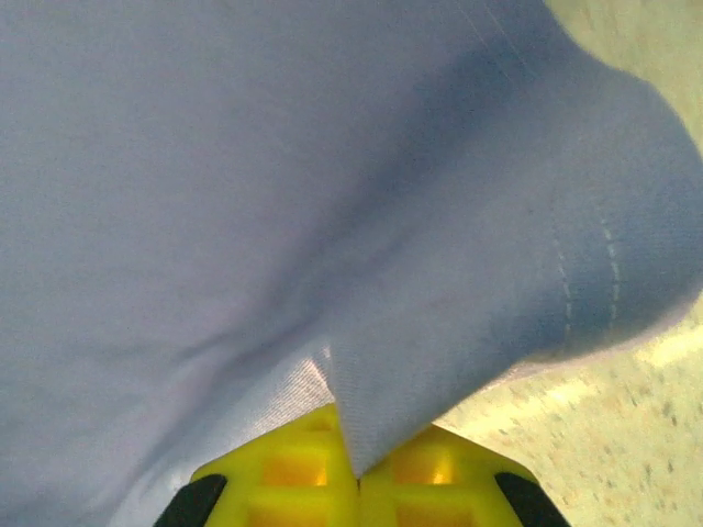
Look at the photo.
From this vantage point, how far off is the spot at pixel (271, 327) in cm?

19.9 cm

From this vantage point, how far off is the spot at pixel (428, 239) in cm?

16.1 cm

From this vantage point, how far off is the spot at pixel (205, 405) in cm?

21.8 cm

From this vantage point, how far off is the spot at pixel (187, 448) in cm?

22.4 cm

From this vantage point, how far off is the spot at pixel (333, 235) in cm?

18.3 cm

